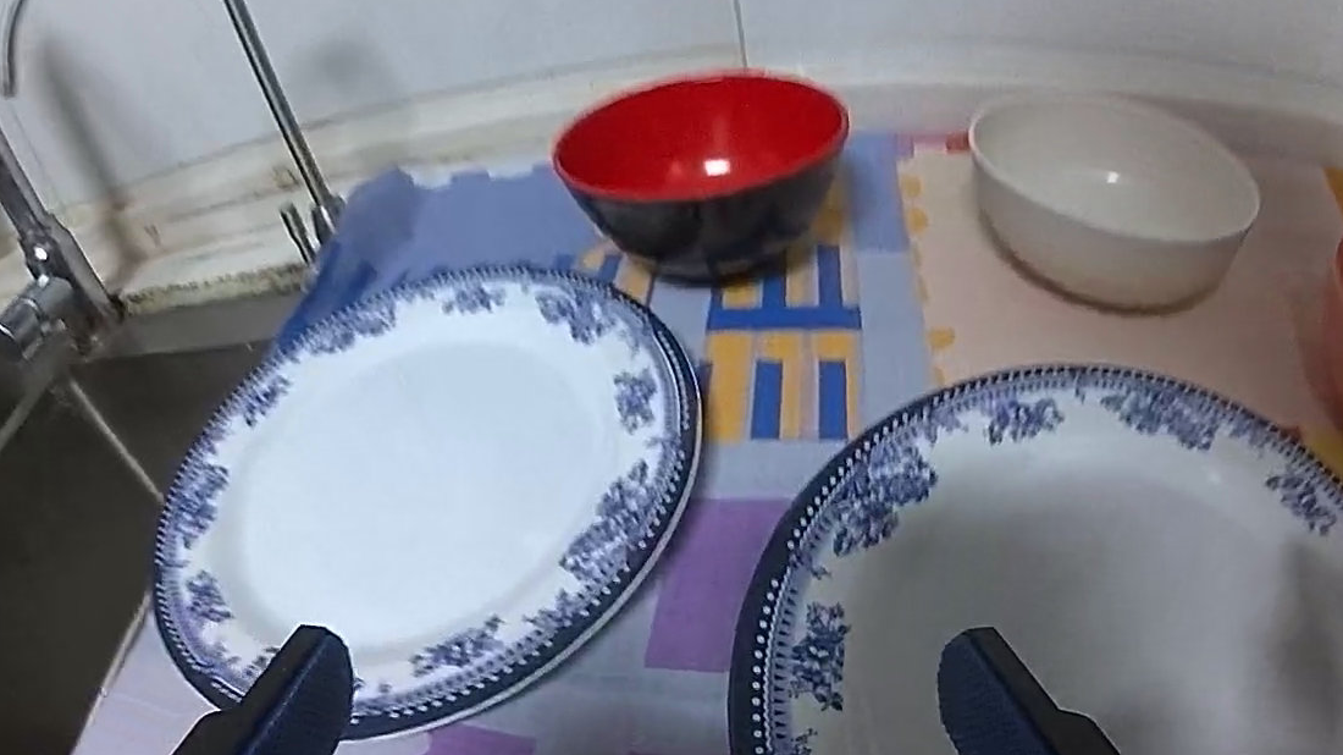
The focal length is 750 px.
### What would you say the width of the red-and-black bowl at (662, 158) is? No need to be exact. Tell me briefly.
Looks like 95 millimeters.

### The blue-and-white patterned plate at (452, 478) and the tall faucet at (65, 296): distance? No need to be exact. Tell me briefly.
It comes to 392 millimeters.

